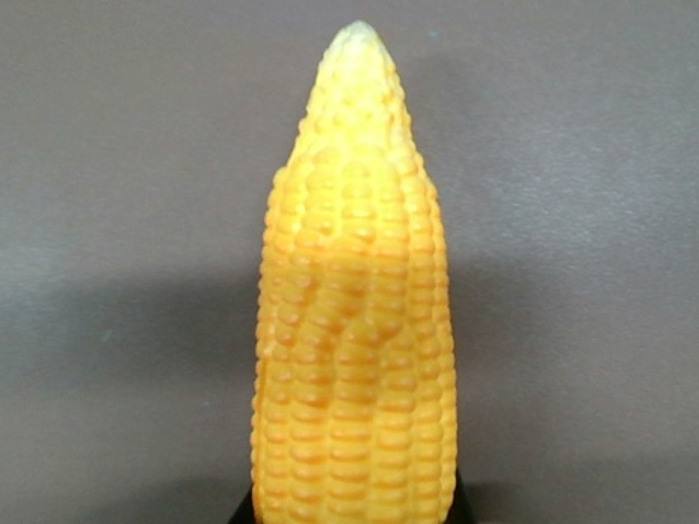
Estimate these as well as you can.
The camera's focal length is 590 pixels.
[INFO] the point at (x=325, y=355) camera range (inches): 4.6
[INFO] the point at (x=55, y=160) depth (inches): 6.3
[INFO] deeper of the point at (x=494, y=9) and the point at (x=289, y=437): point at (x=494, y=9)
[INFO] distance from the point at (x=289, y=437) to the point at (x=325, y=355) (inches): 0.7
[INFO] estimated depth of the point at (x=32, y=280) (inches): 6.4
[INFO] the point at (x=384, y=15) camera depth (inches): 5.9
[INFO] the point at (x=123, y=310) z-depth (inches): 6.2
